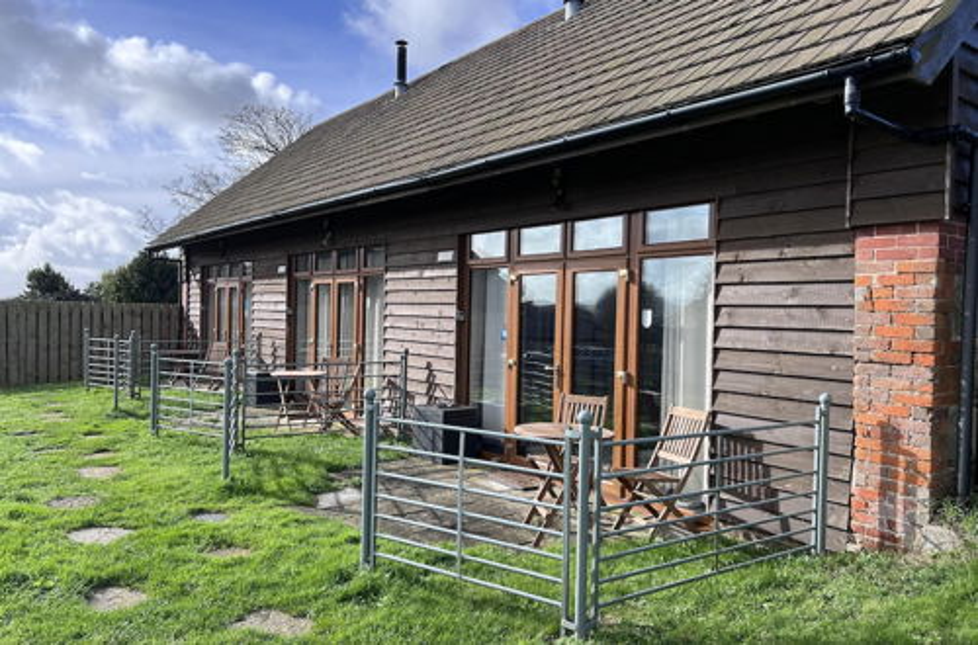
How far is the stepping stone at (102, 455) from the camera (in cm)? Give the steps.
Edge pixels: (84, 457), (115, 452)
True size ≈ 34.2 cm
Size in pixels = sqrt((115 - 84)^2 + (457 - 452)^2) = 31 px
Focal length ≈ 740 px
Distance = focal length * true size / size in pixels = 740 * 34.2 / 31 = 816.4 cm
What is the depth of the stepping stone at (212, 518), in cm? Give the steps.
Edge pixels: (193, 517), (227, 517)
True size ≈ 25.6 cm
Size in pixels = 227 - 193 = 34 px
Distance = focal length * true size / size in pixels = 740 * 25.6 / 34 = 557.2 cm
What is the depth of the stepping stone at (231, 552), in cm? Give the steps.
Edge pixels: (206, 552), (250, 552)
True size ≈ 28.2 cm
Size in pixels = 250 - 206 = 44 px
Distance = focal length * true size / size in pixels = 740 * 28.2 / 44 = 474.3 cm
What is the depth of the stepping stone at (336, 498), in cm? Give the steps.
Edge pixels: (316, 499), (361, 498)
True size ≈ 36.8 cm
Size in pixels = sqrt((361 - 316)^2 + (499 - 498)^2) = 45 px
Distance = focal length * true size / size in pixels = 740 * 36.8 / 45 = 605.2 cm
